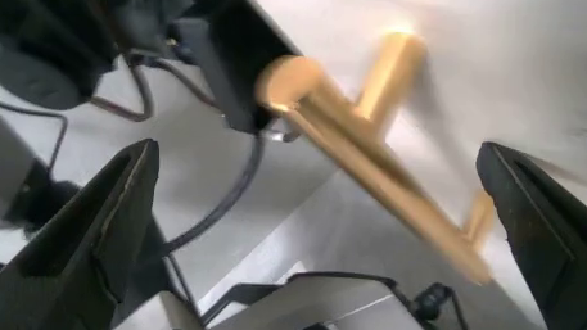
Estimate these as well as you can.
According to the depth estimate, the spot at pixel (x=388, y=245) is 78.6 centimetres from the camera.
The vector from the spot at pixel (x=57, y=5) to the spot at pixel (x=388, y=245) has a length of 67.9 centimetres.
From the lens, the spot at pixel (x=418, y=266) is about 74.3 centimetres away.
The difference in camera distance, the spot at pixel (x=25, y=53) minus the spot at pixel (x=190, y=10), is 6.4 centimetres.
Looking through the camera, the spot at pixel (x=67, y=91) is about 26.1 centimetres away.
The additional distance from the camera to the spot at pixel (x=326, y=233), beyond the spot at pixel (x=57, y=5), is 65.5 centimetres.
